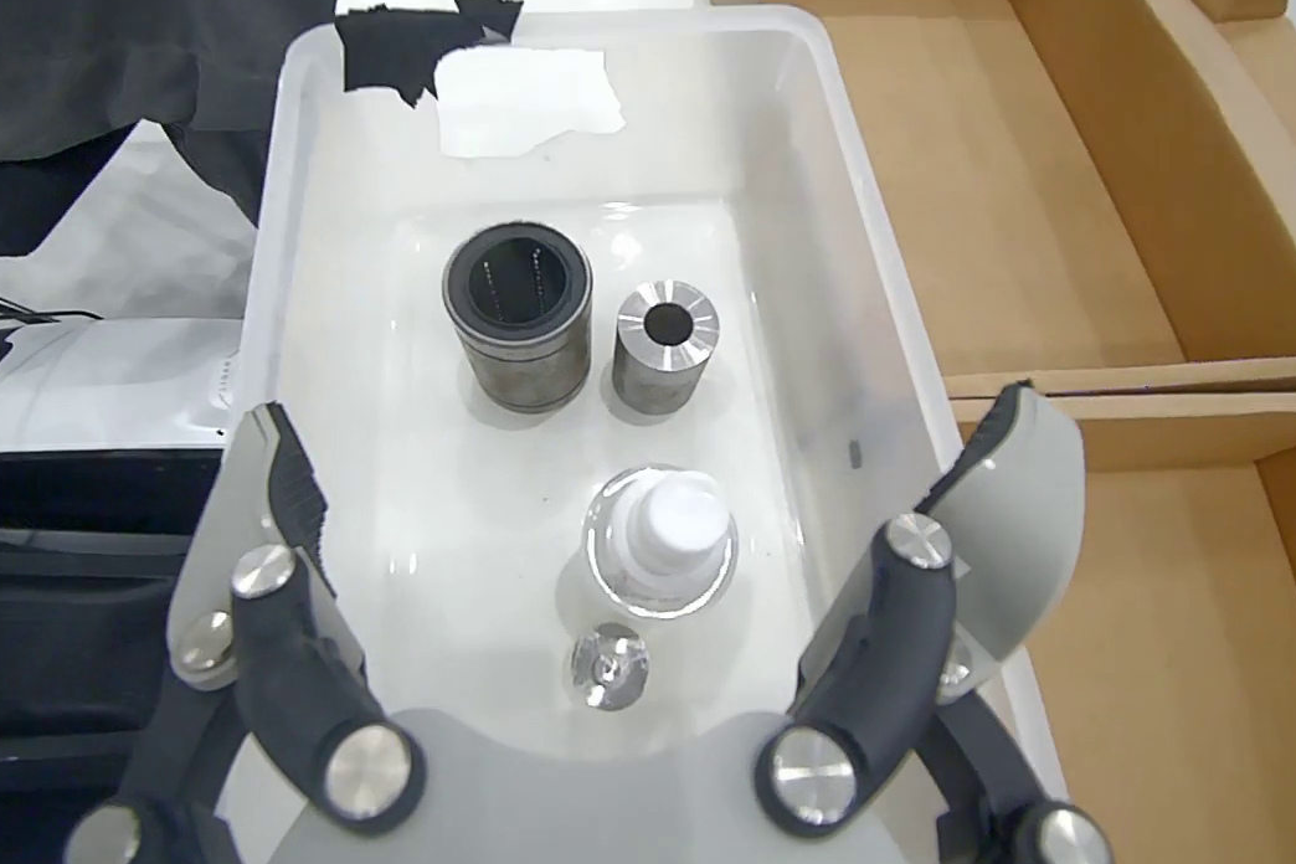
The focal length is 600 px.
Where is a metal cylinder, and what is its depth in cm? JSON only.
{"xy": [519, 287], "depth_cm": 23.7}
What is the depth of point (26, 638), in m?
0.459
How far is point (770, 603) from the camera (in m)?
0.236
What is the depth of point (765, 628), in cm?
23.2
